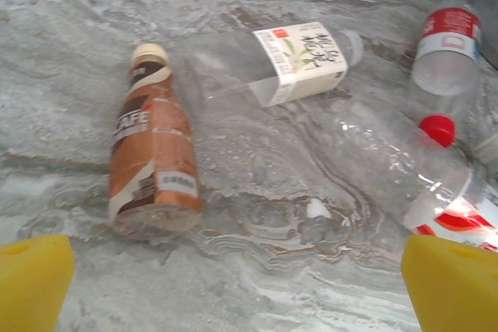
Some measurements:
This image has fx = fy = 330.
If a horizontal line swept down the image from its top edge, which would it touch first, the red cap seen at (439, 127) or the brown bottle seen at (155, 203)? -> the red cap
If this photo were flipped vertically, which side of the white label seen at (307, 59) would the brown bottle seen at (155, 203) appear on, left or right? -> left
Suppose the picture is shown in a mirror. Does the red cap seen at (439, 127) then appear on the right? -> no
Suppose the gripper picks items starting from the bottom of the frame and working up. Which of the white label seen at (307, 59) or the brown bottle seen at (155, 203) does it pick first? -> the brown bottle
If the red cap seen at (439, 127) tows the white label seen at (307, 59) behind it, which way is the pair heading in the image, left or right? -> right
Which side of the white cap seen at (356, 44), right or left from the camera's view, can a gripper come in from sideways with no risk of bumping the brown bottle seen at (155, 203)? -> right
